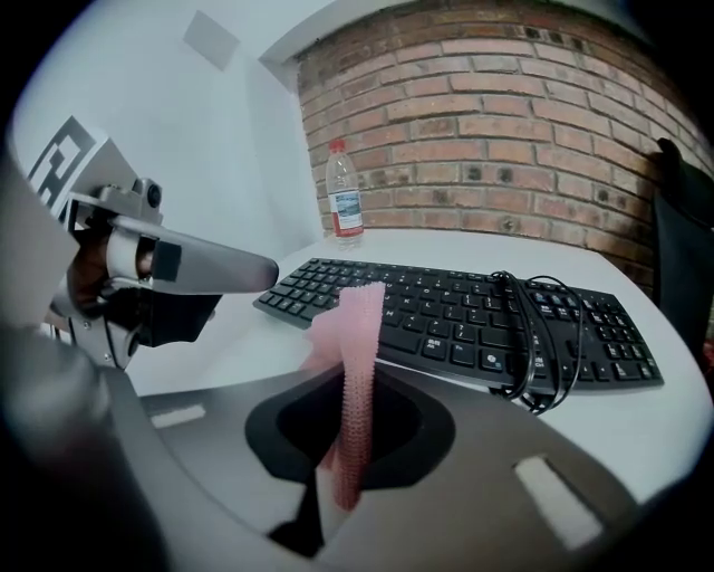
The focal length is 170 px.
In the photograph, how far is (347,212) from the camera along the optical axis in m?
0.32

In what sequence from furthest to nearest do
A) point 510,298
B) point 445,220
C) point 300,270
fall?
point 445,220 → point 300,270 → point 510,298

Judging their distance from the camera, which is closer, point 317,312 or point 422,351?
point 422,351

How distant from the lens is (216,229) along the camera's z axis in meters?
0.35

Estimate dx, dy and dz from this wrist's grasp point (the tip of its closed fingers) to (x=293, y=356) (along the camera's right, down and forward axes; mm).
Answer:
(-53, 19, 36)

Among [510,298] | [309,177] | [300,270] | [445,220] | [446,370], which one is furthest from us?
[309,177]

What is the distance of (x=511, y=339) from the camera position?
3.58 inches

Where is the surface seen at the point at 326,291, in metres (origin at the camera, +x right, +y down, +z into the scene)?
(-0.036, 0.013, 0.184)

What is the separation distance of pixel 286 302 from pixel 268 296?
37 mm

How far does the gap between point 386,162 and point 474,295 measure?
439 millimetres

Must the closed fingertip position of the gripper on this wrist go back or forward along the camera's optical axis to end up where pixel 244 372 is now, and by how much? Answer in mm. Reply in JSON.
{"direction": "forward", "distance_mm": 22}

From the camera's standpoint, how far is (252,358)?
14.4cm

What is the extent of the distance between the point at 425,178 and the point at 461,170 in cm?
9.3

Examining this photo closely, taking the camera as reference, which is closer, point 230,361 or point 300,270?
point 230,361

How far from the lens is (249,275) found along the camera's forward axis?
0.09m

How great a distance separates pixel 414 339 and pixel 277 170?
23.39 inches

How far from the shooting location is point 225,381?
11.9 centimetres

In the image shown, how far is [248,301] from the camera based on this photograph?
0.24 metres

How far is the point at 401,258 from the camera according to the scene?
0.29 metres

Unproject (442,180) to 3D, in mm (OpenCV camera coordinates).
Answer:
(213, -253, 368)

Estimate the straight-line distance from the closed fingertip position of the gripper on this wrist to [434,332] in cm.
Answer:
6.4

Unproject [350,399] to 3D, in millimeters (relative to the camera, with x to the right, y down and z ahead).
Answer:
(-4, 64, 78)

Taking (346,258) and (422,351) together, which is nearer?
(422,351)

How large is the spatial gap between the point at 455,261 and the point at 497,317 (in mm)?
164

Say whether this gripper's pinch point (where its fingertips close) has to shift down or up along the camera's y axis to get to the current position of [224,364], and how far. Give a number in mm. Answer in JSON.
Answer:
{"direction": "down", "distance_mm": 35}

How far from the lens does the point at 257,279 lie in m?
0.10

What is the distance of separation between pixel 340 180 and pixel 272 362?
312mm
